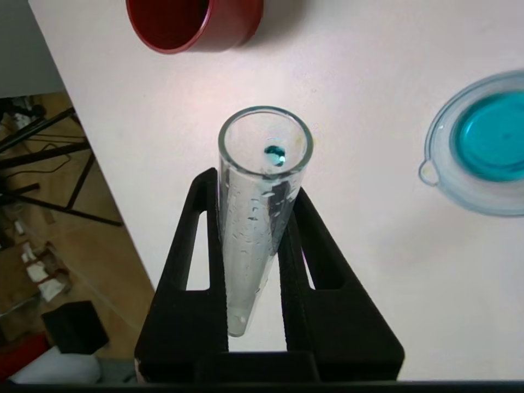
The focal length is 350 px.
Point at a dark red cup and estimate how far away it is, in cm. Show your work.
Pixel: (177, 25)
Edge pixels: (133, 27), (257, 27)
Span in pixels = 257 − 133 = 124 px
Physical span ≈ 10.4 cm
Depth = focal length × physical span ÷ span in pixels = 350 × 10.4 ÷ 124 = 29.4 cm
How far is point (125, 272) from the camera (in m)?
1.859
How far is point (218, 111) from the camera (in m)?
0.361
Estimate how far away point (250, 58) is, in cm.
32.6
